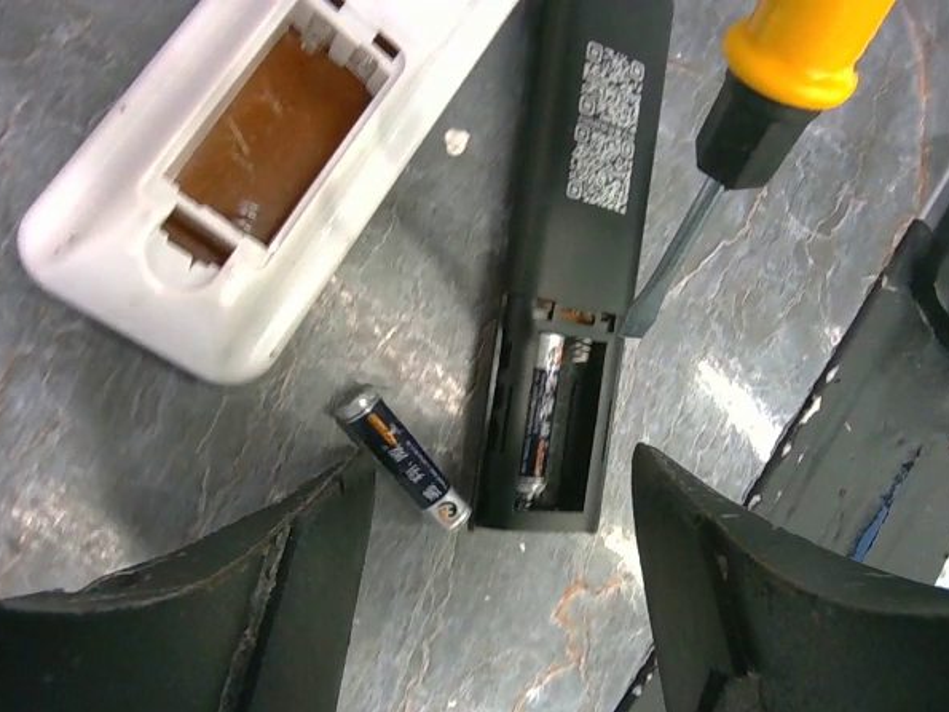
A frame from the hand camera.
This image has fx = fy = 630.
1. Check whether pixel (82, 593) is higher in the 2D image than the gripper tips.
no
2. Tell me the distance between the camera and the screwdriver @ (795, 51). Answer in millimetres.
78
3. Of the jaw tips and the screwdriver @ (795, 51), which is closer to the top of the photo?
the screwdriver @ (795, 51)
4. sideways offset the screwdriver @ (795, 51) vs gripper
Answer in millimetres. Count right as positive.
+39
